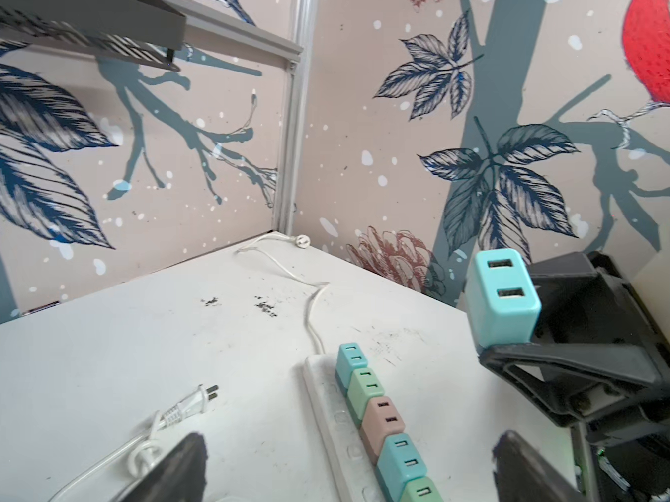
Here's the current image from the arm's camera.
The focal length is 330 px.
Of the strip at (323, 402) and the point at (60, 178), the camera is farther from the point at (60, 178).
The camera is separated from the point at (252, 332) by 526 mm.
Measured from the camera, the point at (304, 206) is 921 mm away.
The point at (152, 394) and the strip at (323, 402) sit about 201 mm from each other.
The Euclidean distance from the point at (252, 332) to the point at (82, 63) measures 431 mm.
